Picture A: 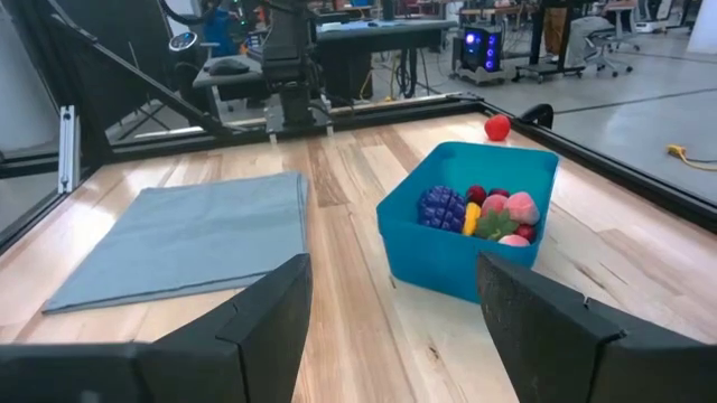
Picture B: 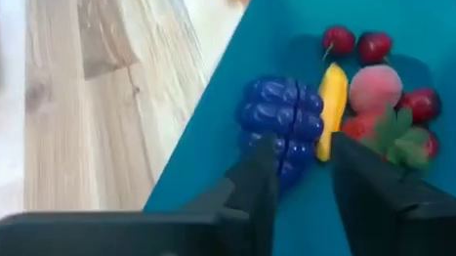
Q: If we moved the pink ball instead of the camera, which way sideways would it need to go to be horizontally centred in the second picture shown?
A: left
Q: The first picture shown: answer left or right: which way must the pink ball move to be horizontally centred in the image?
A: left
